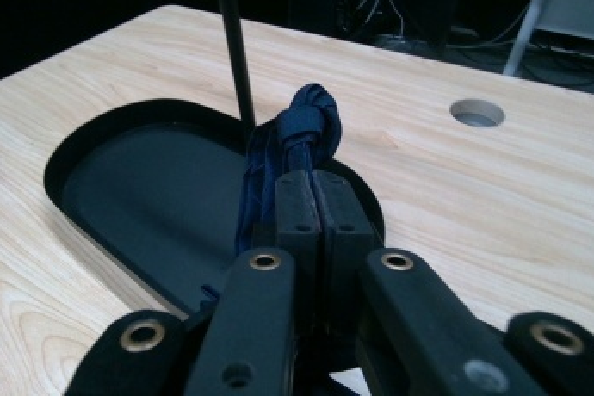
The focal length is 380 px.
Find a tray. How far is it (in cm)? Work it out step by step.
Position in the image: (147, 181)
Endpoints: (110, 255), (225, 113)
Size in pixels = √((225 − 110)² + (255 − 113)²) = 183 px
Actual size ≈ 15.4 cm
Depth = focal length × actual size / size in pixels = 380 × 15.4 / 183 = 32.0 cm
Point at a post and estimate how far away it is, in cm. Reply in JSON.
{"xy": [236, 52], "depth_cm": 25.8}
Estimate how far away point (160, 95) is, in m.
0.435
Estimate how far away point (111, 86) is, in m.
0.462
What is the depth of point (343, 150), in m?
0.339
